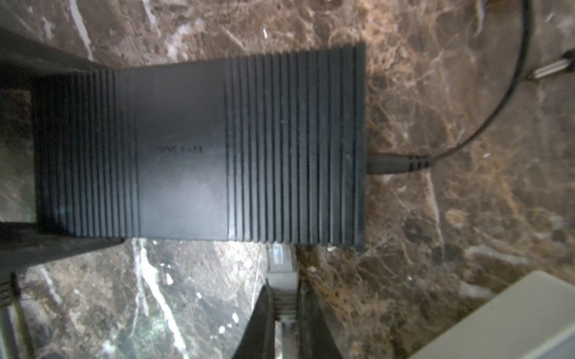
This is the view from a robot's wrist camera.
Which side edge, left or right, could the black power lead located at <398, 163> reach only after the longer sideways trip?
left
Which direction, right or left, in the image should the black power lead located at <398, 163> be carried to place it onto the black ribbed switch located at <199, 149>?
left
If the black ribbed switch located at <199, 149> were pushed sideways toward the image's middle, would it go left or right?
right
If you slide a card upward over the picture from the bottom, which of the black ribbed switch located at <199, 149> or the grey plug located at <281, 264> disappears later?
the black ribbed switch
